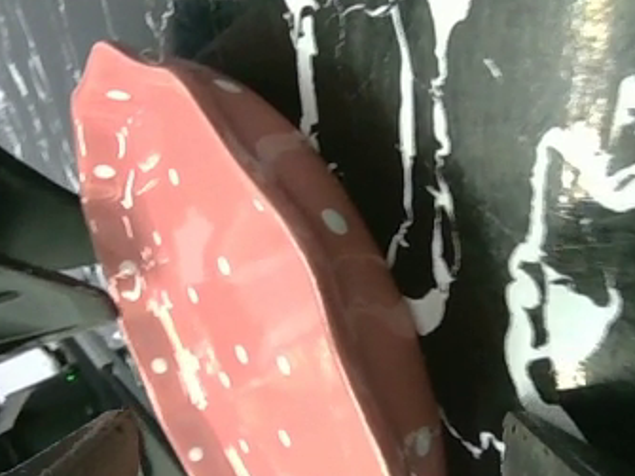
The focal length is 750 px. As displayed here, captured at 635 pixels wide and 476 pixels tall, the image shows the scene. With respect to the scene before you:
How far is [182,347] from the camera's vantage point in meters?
0.289

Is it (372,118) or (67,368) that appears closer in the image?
(372,118)

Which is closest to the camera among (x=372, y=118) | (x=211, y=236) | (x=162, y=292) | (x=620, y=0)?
(x=620, y=0)

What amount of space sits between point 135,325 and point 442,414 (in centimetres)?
16.8

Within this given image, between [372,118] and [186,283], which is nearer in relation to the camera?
[372,118]

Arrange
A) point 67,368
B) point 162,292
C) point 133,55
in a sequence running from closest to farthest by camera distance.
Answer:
point 133,55 → point 162,292 → point 67,368

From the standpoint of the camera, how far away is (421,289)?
160mm

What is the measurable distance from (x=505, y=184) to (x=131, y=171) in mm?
164

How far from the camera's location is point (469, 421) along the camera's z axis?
0.529ft

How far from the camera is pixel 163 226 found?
0.853 ft

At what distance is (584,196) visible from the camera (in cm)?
11.4

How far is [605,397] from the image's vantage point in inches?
4.86

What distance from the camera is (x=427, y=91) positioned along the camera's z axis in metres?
0.139

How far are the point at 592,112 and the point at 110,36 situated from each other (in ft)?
0.683

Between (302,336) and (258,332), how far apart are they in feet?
0.096

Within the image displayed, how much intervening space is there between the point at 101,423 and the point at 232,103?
0.250 ft

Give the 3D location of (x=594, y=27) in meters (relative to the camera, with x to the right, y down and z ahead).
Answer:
(0.038, -0.029, 0.105)

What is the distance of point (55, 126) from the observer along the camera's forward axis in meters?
0.399

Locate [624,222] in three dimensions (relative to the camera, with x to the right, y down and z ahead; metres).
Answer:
(0.045, -0.002, 0.110)

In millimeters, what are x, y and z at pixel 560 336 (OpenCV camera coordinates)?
(43, 17, 129)

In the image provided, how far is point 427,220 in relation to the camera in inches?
5.94

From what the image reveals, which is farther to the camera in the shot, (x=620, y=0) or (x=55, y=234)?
(x=55, y=234)

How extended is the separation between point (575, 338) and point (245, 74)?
0.112m
